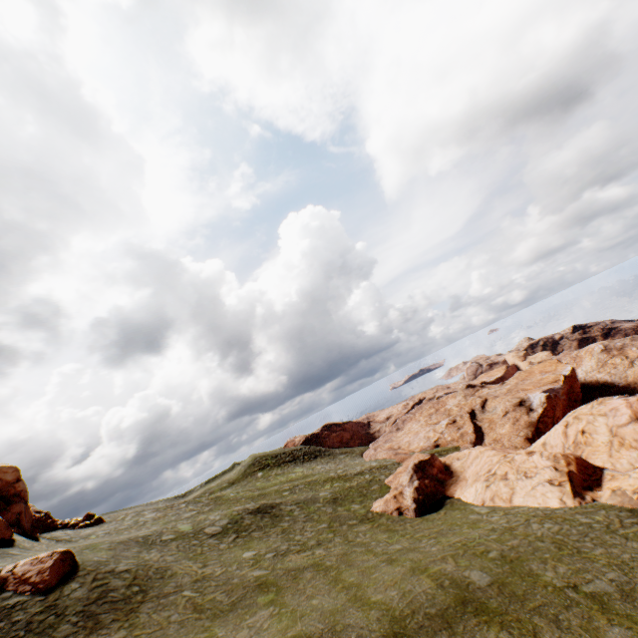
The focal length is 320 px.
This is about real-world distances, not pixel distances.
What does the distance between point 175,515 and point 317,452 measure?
32.2 m

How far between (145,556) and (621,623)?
2381cm

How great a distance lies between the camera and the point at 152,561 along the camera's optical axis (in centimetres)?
1978

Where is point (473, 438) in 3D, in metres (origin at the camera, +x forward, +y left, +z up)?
(45.12, -21.79, -16.85)

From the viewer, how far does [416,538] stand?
19969mm

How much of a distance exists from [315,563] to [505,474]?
56.0 ft

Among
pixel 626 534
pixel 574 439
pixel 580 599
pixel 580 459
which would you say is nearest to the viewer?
pixel 580 599

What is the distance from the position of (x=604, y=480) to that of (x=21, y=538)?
1720 inches

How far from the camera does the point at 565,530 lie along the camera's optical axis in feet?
54.2

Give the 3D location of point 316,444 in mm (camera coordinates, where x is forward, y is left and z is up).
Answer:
(74938, 585, -29390)

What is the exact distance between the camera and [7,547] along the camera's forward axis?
76.2 feet

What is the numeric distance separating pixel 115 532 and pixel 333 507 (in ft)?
70.8

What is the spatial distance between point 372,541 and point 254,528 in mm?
10289

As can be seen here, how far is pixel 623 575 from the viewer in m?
12.4

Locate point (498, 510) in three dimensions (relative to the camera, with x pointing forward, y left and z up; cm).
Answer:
(2225, -1255, -1338)

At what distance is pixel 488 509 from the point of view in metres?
23.2

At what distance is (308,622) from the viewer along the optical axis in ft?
41.7

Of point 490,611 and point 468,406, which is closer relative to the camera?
point 490,611

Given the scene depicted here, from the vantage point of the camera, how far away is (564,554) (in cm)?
1425

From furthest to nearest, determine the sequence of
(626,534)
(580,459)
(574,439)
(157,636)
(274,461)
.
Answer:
(274,461), (574,439), (580,459), (626,534), (157,636)

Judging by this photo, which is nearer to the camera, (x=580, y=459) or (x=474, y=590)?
(x=474, y=590)

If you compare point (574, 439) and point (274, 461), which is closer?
point (574, 439)

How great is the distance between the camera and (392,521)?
82.7 feet
